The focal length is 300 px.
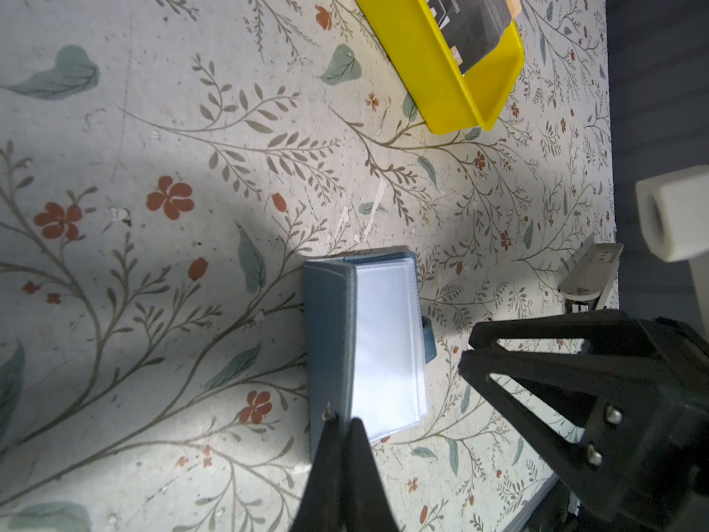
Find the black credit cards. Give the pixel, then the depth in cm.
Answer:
[469,22], 18.0 cm

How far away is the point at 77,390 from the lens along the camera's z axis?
100mm

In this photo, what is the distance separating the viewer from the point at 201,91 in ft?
0.42

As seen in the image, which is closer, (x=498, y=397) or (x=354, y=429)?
(x=354, y=429)

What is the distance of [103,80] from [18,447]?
12.2 centimetres

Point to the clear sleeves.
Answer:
(385,341)

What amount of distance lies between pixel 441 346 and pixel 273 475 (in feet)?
0.46

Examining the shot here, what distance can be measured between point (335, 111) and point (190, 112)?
79 millimetres

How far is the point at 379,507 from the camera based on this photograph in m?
0.06

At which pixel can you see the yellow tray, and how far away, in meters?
[454, 106], 0.194 meters

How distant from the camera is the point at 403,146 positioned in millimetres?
206

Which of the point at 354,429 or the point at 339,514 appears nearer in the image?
the point at 339,514

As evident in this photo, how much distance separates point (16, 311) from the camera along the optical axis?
91mm

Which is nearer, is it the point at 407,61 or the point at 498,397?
the point at 498,397

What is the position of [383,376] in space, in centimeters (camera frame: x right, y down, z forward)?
(1.5, 5.6, 16.4)

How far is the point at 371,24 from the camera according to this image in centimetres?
18.6

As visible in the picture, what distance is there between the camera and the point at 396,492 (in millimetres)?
195

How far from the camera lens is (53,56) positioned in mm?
98

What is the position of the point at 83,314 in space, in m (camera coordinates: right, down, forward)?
(-0.097, 0.016, 0.101)
